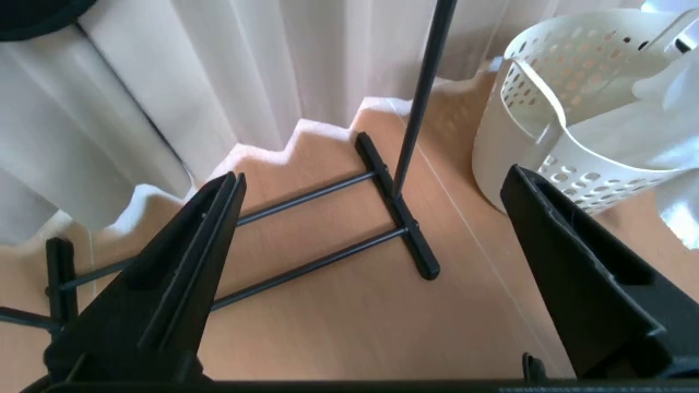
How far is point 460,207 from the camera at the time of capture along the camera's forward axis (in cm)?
88.7

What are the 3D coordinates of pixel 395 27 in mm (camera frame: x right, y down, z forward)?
(113, -386, 823)

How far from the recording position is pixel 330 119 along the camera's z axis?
3.142ft

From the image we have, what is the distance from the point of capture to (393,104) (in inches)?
40.67

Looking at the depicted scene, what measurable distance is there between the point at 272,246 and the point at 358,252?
0.663ft

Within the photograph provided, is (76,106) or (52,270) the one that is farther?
(52,270)

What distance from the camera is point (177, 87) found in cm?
67.5

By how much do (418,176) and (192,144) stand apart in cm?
55.1

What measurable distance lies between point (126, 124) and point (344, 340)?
1.937 ft

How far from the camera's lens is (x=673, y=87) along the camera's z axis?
0.630 m

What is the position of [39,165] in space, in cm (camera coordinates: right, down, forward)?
(-55.9, -5.4, 64.7)

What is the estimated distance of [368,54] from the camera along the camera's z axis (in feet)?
2.942

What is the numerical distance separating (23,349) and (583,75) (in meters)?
1.388

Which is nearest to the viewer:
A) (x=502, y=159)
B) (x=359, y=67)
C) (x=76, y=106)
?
(x=76, y=106)

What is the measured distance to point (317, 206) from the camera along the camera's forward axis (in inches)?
34.99

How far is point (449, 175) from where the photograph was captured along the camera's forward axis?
0.934 m

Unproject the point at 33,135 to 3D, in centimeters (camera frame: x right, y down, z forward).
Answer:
(-54.2, -10.2, 61.3)

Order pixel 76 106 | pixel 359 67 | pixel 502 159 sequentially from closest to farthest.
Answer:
pixel 76 106 < pixel 502 159 < pixel 359 67

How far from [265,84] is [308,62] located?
0.120 m

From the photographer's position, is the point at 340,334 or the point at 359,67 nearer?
the point at 340,334

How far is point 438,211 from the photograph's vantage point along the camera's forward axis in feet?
2.899

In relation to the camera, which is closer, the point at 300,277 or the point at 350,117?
the point at 300,277

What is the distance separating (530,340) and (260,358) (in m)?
0.558
